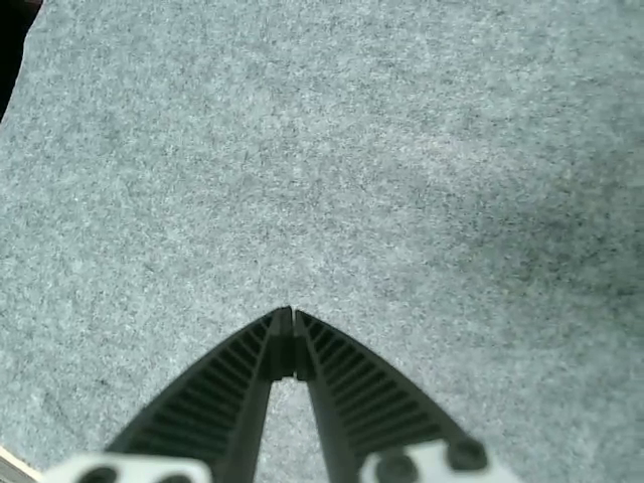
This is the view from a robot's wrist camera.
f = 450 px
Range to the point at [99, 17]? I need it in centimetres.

about 31.6 cm

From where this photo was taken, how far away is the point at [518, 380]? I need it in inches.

about 9.1 in

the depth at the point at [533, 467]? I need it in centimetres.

about 22.5 cm

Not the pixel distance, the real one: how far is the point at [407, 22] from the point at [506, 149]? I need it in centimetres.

about 9.2 cm

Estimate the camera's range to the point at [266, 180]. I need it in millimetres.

about 275 mm

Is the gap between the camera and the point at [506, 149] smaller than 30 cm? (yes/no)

yes

